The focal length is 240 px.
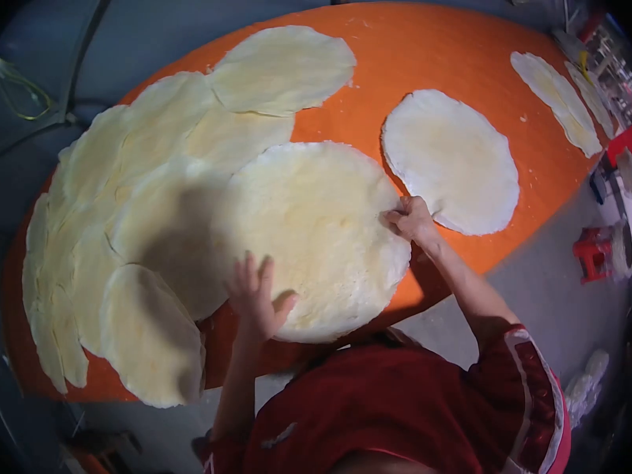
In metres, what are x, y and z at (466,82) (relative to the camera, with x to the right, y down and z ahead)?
(0.463, -0.471, 0.524)

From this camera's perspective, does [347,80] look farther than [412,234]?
Yes

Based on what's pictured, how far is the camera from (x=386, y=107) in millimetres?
509

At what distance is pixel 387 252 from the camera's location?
41.4 centimetres

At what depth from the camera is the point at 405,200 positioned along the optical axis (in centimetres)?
39.4

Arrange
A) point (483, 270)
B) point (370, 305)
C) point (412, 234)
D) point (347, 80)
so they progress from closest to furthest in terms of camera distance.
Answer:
point (412, 234) < point (370, 305) < point (483, 270) < point (347, 80)

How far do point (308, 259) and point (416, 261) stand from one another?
21.2 centimetres

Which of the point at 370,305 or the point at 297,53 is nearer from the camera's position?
the point at 370,305

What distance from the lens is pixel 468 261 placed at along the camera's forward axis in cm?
45.3

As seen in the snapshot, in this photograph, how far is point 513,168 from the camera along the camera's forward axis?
44.6cm

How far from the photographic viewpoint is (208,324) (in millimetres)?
432

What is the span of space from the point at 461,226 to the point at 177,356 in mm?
661

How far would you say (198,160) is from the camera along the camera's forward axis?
1.567ft

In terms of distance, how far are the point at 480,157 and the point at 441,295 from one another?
1.058 feet

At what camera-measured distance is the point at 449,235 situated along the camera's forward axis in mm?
445

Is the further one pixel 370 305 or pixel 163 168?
pixel 163 168

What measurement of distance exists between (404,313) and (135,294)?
586mm

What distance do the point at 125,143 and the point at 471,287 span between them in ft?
2.877

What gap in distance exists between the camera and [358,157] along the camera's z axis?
17.91 inches

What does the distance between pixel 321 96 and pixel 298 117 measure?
81mm

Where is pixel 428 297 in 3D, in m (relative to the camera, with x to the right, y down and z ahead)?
(0.228, 0.122, 0.443)

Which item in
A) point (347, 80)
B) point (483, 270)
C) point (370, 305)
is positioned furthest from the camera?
point (347, 80)

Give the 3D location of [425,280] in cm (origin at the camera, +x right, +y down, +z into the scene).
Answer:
(21.7, 8.6, 44.2)
